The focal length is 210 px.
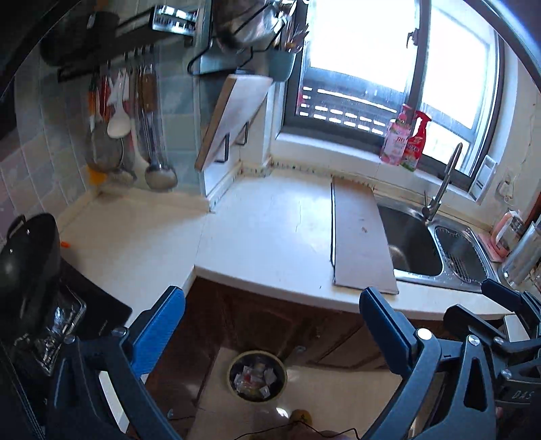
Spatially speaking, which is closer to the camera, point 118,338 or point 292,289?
point 118,338

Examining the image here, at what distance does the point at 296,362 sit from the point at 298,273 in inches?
26.36

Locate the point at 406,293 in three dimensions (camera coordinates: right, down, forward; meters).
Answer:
(0.333, 0.154, 0.410)

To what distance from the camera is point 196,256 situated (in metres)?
0.455

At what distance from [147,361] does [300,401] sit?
3.499 ft

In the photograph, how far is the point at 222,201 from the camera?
0.619 meters

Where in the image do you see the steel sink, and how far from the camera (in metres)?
(435, 271), 0.536 metres

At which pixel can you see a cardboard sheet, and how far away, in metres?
(361, 237), 0.538 metres

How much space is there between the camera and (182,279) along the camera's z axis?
40.5 cm

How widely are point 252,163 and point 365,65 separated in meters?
0.662

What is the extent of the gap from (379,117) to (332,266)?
735 millimetres

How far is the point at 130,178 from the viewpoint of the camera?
532 millimetres

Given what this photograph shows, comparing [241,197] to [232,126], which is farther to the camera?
[241,197]

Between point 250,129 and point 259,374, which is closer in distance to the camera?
point 250,129

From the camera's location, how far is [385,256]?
1.597 ft

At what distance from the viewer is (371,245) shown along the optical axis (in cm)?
51.5

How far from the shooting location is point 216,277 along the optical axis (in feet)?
1.442

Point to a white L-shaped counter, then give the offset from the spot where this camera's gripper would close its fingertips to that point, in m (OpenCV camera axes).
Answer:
[270,237], offset (0.004, -0.016, 0.391)

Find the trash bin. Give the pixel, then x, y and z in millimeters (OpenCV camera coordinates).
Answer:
(257, 375), at (-54, 651, 766)

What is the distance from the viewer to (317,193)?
0.698 metres

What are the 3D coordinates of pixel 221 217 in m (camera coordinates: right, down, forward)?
(-0.131, -0.032, 0.563)
